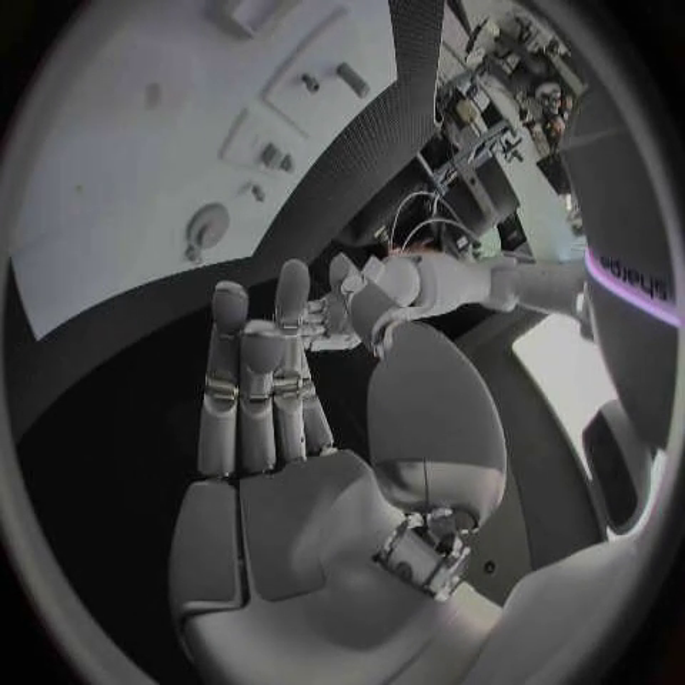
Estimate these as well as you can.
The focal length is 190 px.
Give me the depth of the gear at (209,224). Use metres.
The gear at (209,224) sits about 0.196 metres away.
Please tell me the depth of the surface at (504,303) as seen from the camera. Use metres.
I'd say 0.351 metres.
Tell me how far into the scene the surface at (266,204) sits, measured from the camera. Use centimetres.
That's 28.0 centimetres.
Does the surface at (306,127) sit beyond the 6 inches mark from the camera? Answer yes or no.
yes
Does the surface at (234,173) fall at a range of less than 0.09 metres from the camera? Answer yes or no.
no
